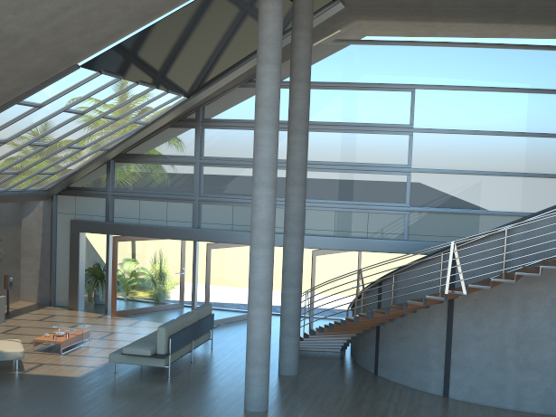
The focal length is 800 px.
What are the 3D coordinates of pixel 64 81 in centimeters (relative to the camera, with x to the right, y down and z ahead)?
(-344, -204, 1315)

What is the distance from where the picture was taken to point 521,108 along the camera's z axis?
58.1 ft

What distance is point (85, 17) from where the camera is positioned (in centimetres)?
1118

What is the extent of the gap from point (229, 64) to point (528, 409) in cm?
886

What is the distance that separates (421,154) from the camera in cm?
1795

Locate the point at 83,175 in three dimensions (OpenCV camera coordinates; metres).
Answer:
(-4.77, -0.82, 19.95)

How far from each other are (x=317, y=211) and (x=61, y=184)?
638 centimetres

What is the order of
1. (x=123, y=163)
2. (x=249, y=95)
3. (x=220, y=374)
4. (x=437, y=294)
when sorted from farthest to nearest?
(x=123, y=163) > (x=249, y=95) > (x=220, y=374) > (x=437, y=294)

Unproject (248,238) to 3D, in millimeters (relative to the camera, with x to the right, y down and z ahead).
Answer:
(-686, 693, 18568)

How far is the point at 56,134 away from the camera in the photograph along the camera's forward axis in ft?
51.9

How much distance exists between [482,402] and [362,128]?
23.8 feet

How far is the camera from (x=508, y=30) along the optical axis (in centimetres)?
1817

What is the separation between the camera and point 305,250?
37927 mm

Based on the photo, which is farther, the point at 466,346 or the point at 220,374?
the point at 220,374

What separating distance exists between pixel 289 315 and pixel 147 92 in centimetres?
515

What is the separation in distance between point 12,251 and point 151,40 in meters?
9.93

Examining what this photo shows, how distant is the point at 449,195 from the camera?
17.9 m

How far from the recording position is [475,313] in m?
13.1

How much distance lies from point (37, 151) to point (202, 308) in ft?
14.9

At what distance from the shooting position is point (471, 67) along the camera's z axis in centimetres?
1778

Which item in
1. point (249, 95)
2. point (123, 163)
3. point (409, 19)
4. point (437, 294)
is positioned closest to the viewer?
point (437, 294)

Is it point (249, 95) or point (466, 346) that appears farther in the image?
point (249, 95)

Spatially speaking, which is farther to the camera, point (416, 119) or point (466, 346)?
point (416, 119)
